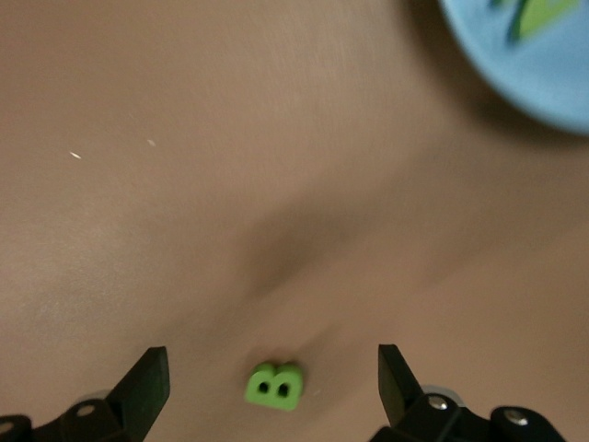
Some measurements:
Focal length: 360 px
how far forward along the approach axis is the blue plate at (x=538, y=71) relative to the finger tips 2.9 cm
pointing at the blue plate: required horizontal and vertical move 13.4 cm right; 13.4 cm up
